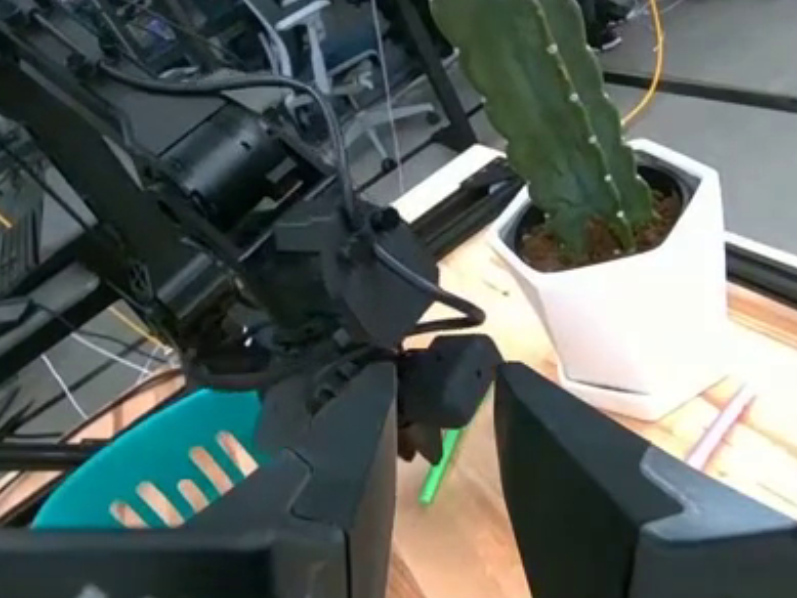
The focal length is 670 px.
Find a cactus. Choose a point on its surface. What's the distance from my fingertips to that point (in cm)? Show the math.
Where the fingertips would meet: pixel (454, 386), depth: about 10.9 cm
Cactus: pixel (507, 11), depth: about 32.2 cm
Forward = object depth - fingertip depth = 32.2 - 10.9 = 21.3 cm
Right of the fingertips: about 4.6 cm
Down from the fingertips: about -14.6 cm
Distance = sqrt(forward^2 + right^2 + down^2) = sqrt(21.3^2 + 4.6^2 + (-14.6)^2) = 26.2 cm
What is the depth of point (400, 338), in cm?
37.3
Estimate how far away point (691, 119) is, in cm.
227.9
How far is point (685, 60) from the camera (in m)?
2.624
